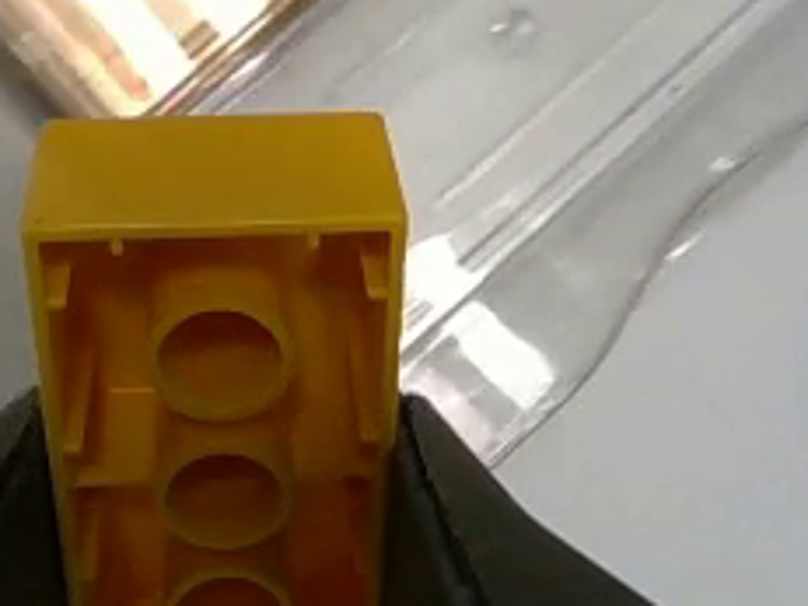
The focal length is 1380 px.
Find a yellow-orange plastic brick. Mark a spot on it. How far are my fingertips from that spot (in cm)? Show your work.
Where the fingertips would meet: pixel (229, 428), depth ~ 14.9 cm
Yellow-orange plastic brick: pixel (211, 257), depth ~ 12.1 cm
Forward = object depth - fingertip depth = 12.1 - 14.9 = -2.8 cm
Right of the fingertips ~ 0.0 cm
Down from the fingertips ~ -1.8 cm
Total distance = sqrt(forward**2 + right**2 + down**2) = sqrt((-2.8)**2 + 0.0**2 + (-1.8)**2) = 3.3 cm
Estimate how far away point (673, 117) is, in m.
0.298
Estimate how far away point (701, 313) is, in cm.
30.3
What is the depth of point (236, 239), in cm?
12.1
